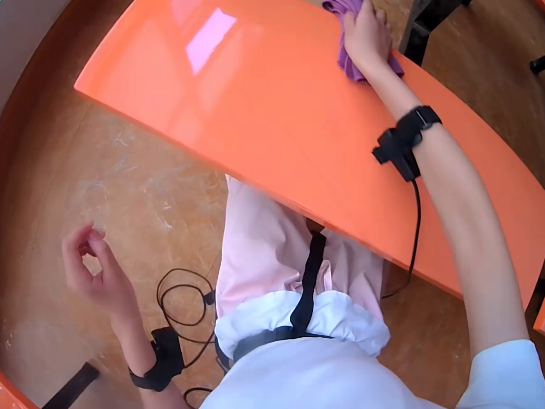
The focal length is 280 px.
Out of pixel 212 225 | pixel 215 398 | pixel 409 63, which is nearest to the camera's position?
pixel 215 398

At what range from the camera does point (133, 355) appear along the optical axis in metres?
0.262

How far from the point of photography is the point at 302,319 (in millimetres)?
392

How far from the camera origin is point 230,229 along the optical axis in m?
0.539

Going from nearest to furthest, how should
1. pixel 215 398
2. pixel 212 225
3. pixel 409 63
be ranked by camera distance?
pixel 215 398, pixel 409 63, pixel 212 225

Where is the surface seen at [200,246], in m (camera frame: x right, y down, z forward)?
(-0.204, 0.120, 0.776)

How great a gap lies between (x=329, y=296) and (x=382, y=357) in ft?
2.270

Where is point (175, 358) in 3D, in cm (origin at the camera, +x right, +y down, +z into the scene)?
(-12.8, 20.9, 32.0)

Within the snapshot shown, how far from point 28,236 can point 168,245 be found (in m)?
0.611

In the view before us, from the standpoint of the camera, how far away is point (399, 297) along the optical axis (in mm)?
813

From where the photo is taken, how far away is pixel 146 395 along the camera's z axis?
0.267 m

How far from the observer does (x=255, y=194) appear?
1.706 feet

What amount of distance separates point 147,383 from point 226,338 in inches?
6.32

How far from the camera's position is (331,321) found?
1.287 ft

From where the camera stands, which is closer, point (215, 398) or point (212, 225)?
point (215, 398)

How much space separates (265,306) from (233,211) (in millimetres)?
204

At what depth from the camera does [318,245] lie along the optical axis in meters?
0.568

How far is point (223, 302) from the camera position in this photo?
49.9 cm

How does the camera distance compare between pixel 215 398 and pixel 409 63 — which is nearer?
pixel 215 398

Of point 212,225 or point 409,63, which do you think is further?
point 212,225

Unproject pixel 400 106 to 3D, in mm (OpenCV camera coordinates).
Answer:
(144, -107, 274)

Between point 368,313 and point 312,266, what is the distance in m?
0.133

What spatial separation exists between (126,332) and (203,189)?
549 mm
